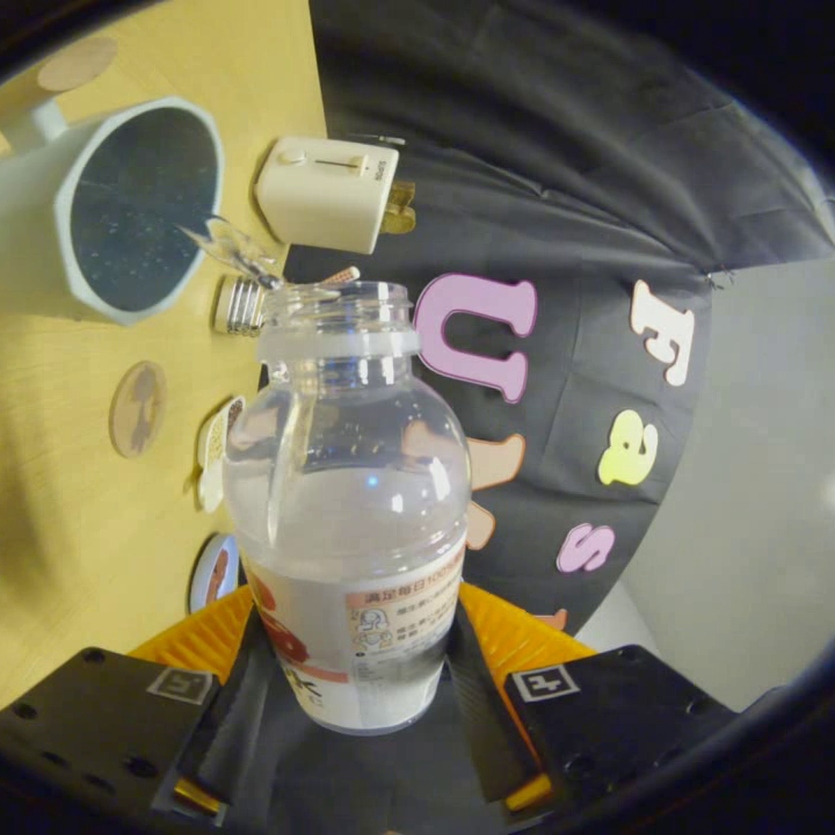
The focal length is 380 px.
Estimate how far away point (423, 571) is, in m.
0.085
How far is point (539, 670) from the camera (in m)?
0.067
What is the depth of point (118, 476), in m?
0.246
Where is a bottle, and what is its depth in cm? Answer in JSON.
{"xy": [346, 444], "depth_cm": 8.5}
